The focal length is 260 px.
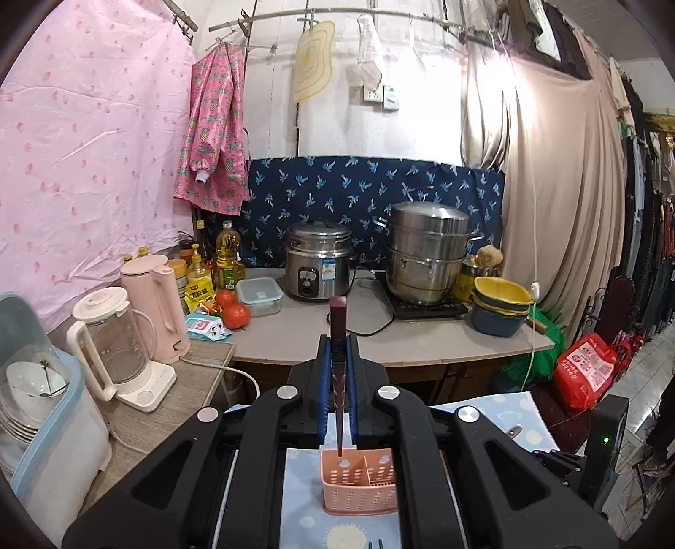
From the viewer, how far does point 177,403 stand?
41.1cm

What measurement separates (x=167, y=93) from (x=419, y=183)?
110.8cm

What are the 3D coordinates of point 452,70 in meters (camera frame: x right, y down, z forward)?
(0.589, -1.041, 0.926)

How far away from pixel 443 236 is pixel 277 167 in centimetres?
71.5

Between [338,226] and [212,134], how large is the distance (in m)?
0.59

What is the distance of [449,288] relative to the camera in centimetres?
81.8

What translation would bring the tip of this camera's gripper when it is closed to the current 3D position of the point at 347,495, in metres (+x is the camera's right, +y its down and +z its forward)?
(0.013, 0.258, 0.120)

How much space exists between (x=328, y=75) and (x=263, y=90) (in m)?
0.41

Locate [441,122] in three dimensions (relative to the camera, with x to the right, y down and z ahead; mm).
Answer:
(506, -740, 1041)

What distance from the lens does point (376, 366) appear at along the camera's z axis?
0.10 metres

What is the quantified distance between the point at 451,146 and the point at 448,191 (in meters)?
0.27

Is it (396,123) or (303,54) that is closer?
(303,54)

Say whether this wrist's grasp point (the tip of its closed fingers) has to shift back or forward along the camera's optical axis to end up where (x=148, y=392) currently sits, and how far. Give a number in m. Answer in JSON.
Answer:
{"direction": "forward", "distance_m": 0.255}

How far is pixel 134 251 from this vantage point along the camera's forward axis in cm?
65.5

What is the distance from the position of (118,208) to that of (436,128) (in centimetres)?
133.7

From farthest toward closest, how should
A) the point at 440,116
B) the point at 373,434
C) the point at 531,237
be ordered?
the point at 440,116 > the point at 531,237 > the point at 373,434

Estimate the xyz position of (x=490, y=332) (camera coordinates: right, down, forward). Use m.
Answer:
(0.506, 0.192, 0.743)

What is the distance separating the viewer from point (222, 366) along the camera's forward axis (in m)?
0.54

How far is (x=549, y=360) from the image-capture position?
0.76m

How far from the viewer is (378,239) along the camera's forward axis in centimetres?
116.0

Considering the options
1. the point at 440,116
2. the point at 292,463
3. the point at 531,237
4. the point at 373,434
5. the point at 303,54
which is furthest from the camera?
the point at 440,116

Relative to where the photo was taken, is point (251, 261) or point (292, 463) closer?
point (292, 463)

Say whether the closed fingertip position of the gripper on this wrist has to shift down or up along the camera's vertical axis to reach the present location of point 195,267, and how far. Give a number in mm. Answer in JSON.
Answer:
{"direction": "up", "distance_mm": 58}

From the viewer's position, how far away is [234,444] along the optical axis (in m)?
0.06

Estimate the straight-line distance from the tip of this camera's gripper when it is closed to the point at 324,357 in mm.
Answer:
28

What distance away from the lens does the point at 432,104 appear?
1.01 meters

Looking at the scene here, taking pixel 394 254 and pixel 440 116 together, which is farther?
pixel 440 116
